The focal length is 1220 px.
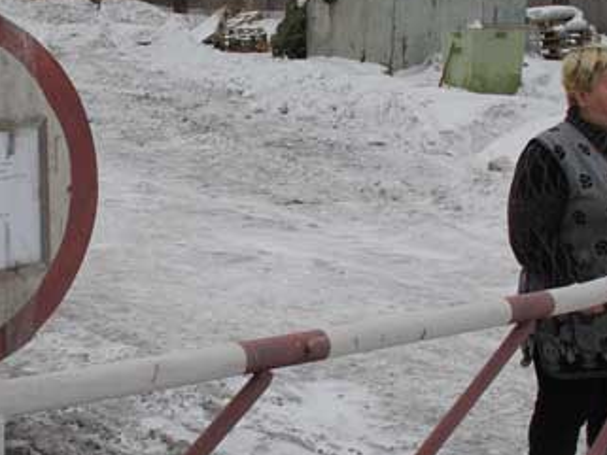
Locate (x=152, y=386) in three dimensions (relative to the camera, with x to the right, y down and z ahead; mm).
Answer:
(-271, 285, 2158)

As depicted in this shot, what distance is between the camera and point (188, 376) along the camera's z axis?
2.21 m

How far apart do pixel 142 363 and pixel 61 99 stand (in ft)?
1.62

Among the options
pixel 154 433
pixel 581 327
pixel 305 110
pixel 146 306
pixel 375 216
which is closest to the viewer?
pixel 581 327

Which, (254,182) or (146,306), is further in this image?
(254,182)

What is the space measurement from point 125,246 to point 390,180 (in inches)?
141

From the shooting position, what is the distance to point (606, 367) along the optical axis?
400cm

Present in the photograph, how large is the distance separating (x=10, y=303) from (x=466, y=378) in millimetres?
3858

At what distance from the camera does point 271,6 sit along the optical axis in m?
36.9

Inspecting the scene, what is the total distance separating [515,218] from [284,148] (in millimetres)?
8854

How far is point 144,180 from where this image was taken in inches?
427

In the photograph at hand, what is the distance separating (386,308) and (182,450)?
2.47m

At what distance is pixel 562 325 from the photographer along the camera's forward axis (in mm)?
3979

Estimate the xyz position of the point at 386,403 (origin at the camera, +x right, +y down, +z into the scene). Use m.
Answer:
(0.36, 0.77, 5.31)

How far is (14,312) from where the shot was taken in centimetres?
207

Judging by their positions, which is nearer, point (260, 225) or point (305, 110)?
point (260, 225)

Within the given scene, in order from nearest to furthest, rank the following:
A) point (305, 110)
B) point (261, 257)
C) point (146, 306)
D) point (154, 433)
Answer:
point (154, 433), point (146, 306), point (261, 257), point (305, 110)

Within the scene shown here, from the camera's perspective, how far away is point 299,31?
73.6 ft

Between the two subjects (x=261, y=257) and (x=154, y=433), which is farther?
(x=261, y=257)

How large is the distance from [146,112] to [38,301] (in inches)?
523

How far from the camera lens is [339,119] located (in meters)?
14.5

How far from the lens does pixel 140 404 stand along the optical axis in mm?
5097

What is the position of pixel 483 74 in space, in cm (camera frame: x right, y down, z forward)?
(238, -203, 1665)
